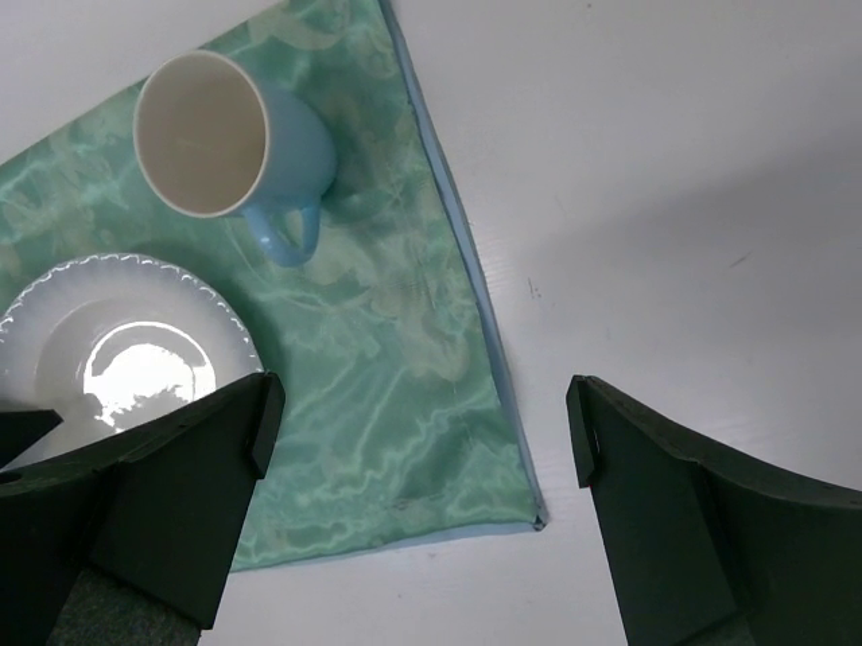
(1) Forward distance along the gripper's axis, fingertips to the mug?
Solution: 21.5 cm.
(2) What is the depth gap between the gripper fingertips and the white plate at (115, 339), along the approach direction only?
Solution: 17.3 cm.
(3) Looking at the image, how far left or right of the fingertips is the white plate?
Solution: 25.7 cm left.
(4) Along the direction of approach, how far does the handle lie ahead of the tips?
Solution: 12.7 cm.
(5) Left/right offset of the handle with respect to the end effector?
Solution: 8.2 cm left.
